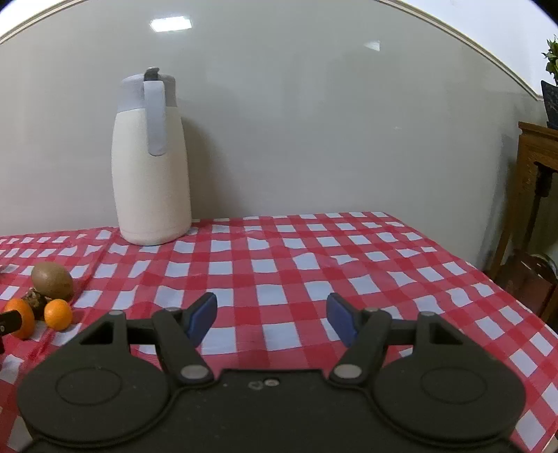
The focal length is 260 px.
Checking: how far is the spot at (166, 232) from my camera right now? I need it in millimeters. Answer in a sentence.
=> It's 377 mm away.
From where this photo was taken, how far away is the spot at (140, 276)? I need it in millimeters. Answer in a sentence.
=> That's 288 mm.
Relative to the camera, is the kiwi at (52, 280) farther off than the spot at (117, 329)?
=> Yes
